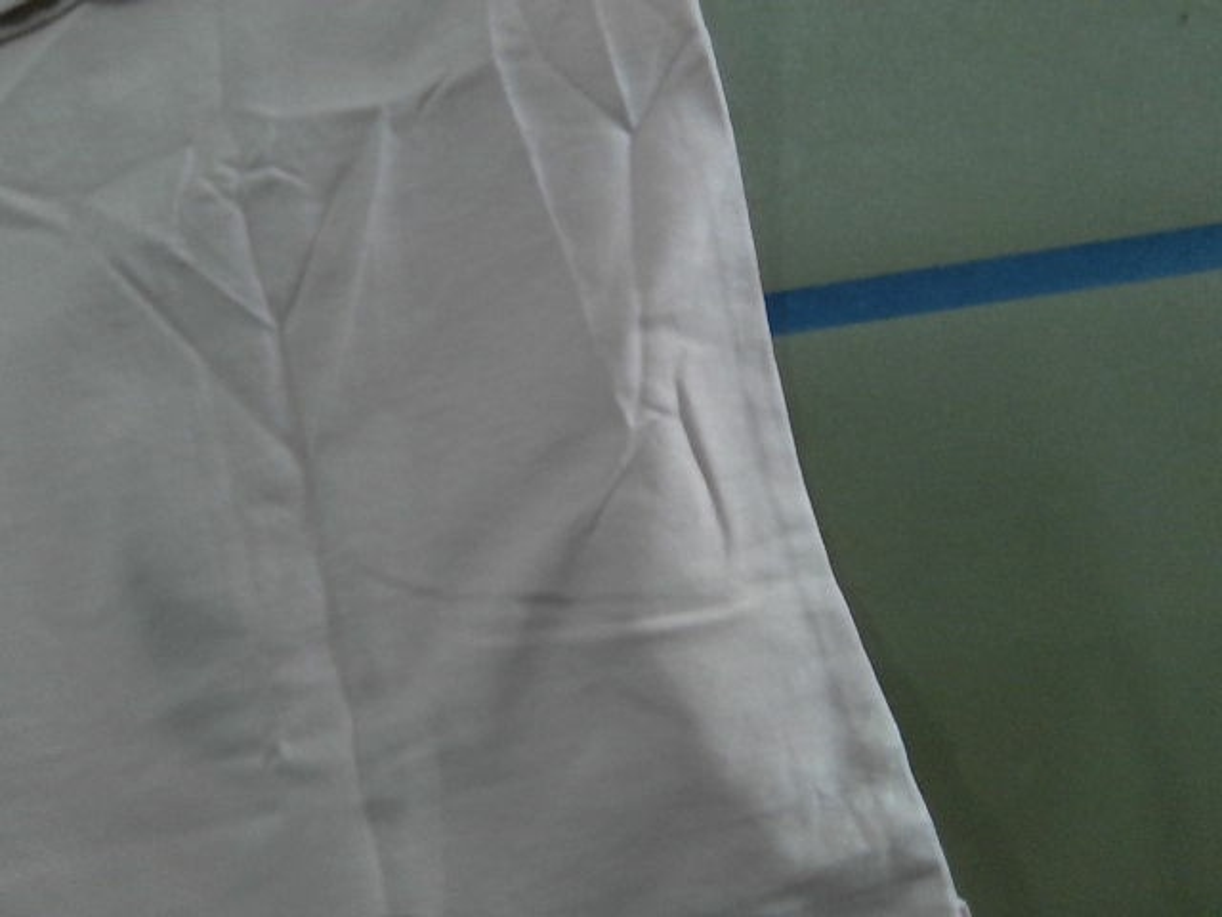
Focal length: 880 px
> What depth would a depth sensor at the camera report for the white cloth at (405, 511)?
approximately 19.8cm
